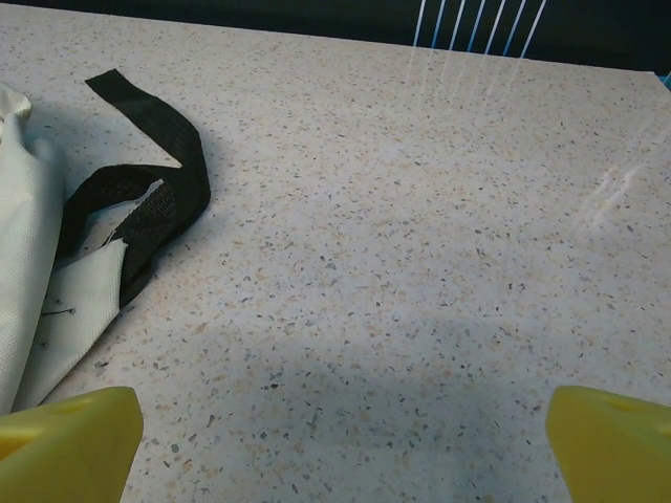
distance camera to the dark strap located at [157, 199] (meters) = 0.211
the point at [80, 175] depth value (meters) = 0.244
the point at [394, 475] camera depth (meters) = 0.154
more remote of the point at [159, 218] and the point at [375, 133] = point at [375, 133]
larger camera distance the point at [593, 279] or the point at [234, 365] = point at [593, 279]
the point at [375, 133] / the dark strap located at [157, 199] distance (meters) = 0.159
